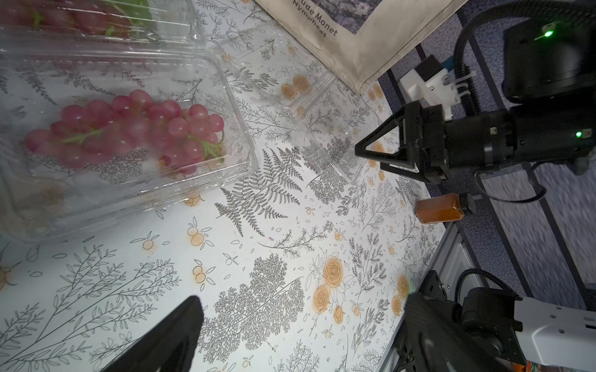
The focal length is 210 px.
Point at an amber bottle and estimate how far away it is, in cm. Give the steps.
Position in the image: (440, 211)
Edges: (443, 195), (446, 221)
Size in the image = sqrt((446 - 443)^2 + (221 - 195)^2) = 26 px
Physical size ≈ 5.5 cm
Depth = focal length * physical size / size in the image = 210 * 5.5 / 26 = 44.4 cm
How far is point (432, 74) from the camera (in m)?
0.266
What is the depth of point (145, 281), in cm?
19.4
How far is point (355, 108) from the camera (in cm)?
46.3
